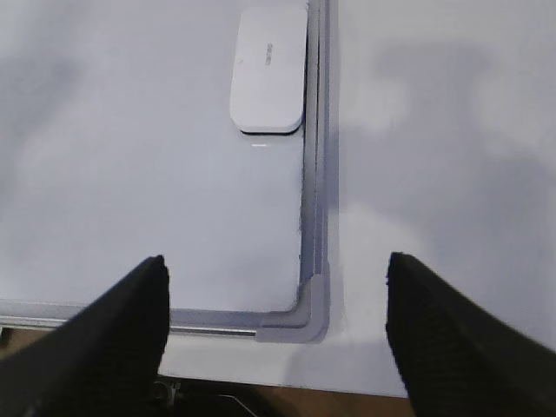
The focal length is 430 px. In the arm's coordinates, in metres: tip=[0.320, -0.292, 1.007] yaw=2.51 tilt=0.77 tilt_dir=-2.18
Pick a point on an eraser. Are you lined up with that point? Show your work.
Eraser: at (270, 69)
Where the gripper would land if lowered straight down: (276, 319)
Gap right in the image ≈ -0.004 m
Gap up in the image ≈ 0.208 m
Image right, in the arm's axes = (cos(yaw), sin(yaw)) = (cos(2.51), sin(2.51)) = (-0.807, 0.590)
Image up, in the arm's axes = (-sin(yaw), cos(yaw)) = (-0.590, -0.807)
Move = gap right × image right + gap up × image up = -0.004 × (-0.807, 0.590) + 0.208 × (-0.590, -0.807) = (-0.119, -0.170) m
Target = tip + move = (0.320, -0.292) + (-0.119, -0.170) = (0.201, -0.462) m
Distance to move = √((-0.119)² + (-0.170)²) = 0.208 m
Lined up (within 0.02 m)? 0.208 ≥ 0.02, so no
